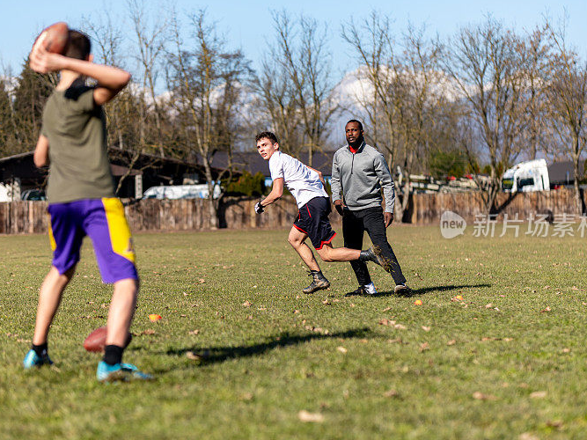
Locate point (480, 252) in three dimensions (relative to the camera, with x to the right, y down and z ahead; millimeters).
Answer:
(4726, 814, 18002)

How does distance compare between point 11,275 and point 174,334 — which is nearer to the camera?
point 174,334

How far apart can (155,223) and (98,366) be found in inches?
1422

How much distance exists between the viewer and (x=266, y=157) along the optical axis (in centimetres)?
852

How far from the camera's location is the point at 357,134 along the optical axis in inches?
338

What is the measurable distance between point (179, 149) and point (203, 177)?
277 inches

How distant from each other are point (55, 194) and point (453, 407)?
2.59 metres

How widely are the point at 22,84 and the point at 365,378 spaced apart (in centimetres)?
6630

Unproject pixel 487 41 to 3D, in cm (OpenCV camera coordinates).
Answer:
(1077, -992, 3963)

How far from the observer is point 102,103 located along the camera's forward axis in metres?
4.13

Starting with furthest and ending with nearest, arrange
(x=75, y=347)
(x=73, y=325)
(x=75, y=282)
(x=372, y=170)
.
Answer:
(x=75, y=282)
(x=372, y=170)
(x=73, y=325)
(x=75, y=347)

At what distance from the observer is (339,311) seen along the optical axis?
25.2 ft

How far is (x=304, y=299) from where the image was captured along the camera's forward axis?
8.85 m

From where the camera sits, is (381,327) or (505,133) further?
(505,133)

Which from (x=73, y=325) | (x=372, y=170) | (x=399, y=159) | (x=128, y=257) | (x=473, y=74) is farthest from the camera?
(x=399, y=159)

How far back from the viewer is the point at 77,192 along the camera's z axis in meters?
4.19

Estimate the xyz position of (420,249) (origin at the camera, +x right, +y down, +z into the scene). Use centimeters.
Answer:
(353, 82, 1978)

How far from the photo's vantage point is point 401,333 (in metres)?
6.15

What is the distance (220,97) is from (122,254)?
39754 mm

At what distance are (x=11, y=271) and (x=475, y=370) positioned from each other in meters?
11.7

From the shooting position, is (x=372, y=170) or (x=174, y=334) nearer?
(x=174, y=334)

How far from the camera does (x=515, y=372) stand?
459 centimetres

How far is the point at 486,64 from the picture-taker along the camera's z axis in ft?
131
